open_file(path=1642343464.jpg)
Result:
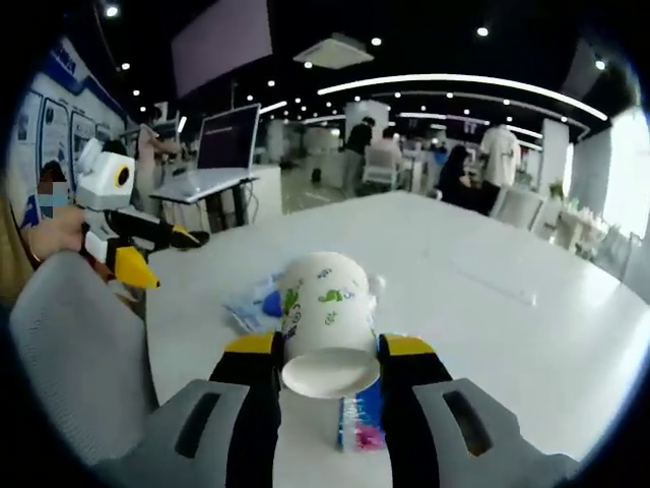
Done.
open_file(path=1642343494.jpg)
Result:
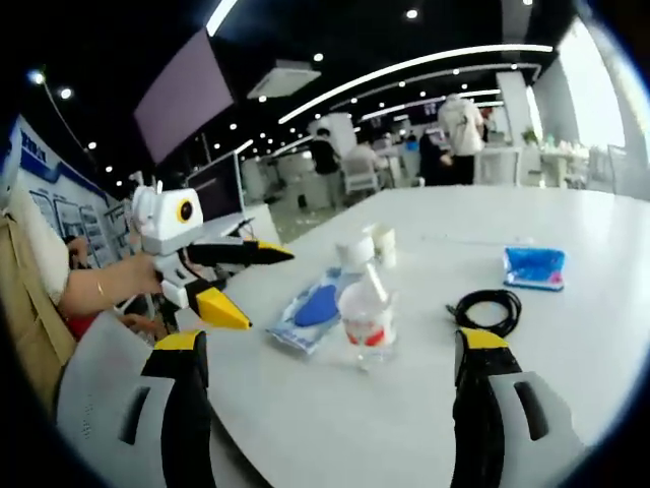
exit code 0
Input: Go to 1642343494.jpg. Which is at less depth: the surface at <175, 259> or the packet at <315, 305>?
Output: The surface at <175, 259>, I think.
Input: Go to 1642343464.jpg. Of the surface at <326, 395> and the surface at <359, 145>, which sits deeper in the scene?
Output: It would be the surface at <359, 145>.
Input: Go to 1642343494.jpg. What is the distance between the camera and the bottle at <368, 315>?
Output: 18.2 cm, roughly.
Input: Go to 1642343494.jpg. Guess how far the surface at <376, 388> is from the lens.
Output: Depth: 20.0 cm.
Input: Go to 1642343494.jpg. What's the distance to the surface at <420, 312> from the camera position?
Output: It's about 29.4 cm away.
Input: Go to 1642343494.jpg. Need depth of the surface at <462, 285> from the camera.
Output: Maybe 31.2 cm.
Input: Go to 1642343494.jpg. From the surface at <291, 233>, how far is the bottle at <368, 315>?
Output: 357.2 cm or so.
